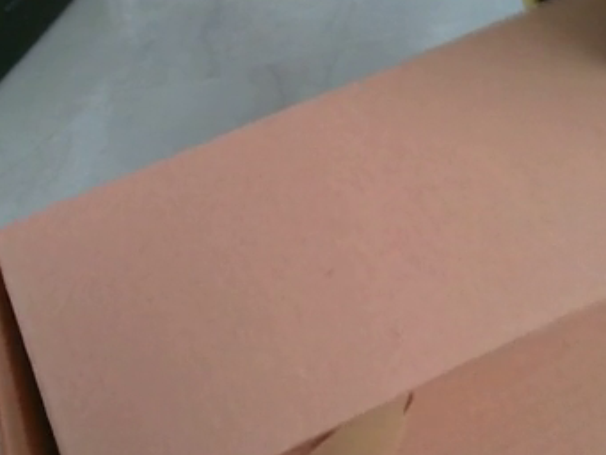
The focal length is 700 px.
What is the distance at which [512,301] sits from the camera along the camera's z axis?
7.3 cm

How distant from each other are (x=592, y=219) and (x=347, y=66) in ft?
0.607

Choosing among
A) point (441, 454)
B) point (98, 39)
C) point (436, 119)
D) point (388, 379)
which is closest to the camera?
point (388, 379)

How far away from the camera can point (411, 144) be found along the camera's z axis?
8.6cm

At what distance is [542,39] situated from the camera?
96 millimetres

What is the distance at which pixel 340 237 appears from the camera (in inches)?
2.98

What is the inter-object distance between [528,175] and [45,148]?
7.57 inches

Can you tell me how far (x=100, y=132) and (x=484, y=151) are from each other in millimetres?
181

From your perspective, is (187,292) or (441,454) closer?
(187,292)

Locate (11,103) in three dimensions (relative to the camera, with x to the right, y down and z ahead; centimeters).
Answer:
(-10.9, -4.7, 25.2)

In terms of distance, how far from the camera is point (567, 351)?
0.172 meters

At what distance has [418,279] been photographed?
0.238 feet

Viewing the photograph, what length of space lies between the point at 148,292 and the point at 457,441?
0.361ft

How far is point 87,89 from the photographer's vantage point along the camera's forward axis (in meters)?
0.255

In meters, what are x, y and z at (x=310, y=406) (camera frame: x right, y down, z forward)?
(0.001, 0.016, 0.063)

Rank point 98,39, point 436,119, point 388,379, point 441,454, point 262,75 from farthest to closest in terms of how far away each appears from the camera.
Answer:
point 98,39
point 262,75
point 441,454
point 436,119
point 388,379

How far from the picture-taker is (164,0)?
0.291 m

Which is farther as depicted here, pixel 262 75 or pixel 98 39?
pixel 98 39

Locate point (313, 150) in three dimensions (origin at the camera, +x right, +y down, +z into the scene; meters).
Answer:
(0.001, -0.009, 0.084)

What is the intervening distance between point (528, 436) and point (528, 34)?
9.8 centimetres

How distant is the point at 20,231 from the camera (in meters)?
0.076

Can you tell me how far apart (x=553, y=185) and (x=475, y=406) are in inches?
3.75

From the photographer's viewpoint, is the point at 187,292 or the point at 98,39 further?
the point at 98,39
